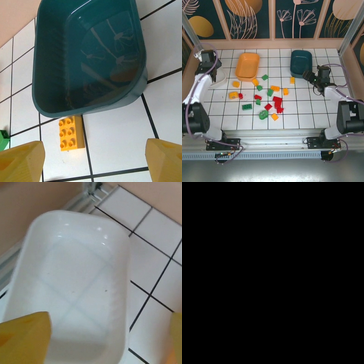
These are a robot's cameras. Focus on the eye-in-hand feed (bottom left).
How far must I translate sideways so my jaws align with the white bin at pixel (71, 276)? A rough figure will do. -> My estimate is 3 in left.
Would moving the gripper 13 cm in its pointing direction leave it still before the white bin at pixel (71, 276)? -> Yes
